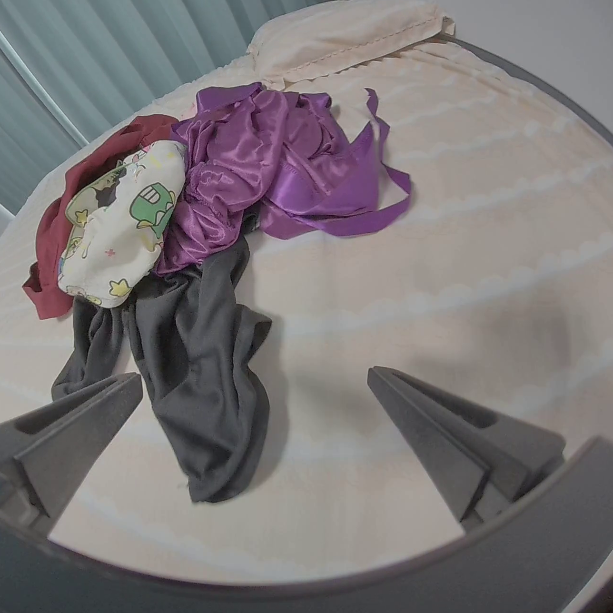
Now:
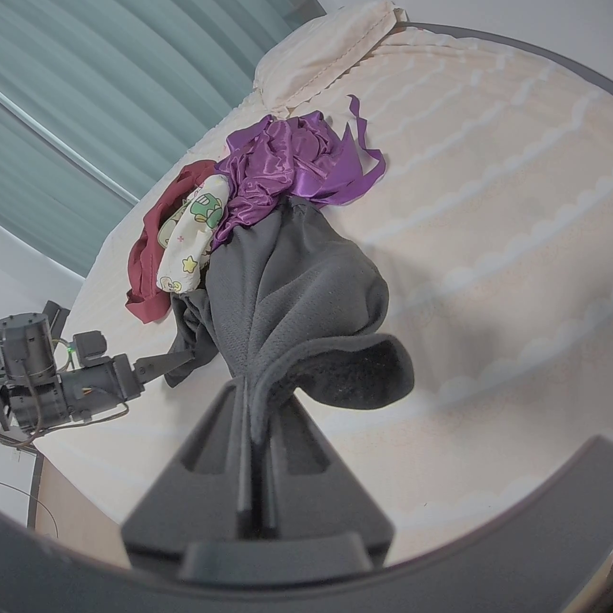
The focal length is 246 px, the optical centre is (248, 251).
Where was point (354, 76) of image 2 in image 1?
[374, 71]
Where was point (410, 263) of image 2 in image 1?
[429, 375]
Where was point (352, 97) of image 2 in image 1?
[370, 93]
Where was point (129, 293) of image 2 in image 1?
[34, 267]
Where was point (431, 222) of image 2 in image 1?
[467, 314]
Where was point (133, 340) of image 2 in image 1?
[30, 328]
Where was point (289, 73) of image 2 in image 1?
[298, 41]
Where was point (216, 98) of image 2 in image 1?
[202, 52]
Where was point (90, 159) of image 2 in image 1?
[46, 86]
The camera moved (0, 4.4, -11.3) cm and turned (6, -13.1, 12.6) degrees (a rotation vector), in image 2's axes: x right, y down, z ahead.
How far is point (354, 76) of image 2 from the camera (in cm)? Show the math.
Match in image 1: (374, 71)
Lens distortion: too large to triangulate
Estimated depth ~ 44.9 cm
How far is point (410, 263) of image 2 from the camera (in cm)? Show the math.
Match in image 1: (429, 375)
Lens distortion: too large to triangulate
Estimated depth ~ 19.2 cm
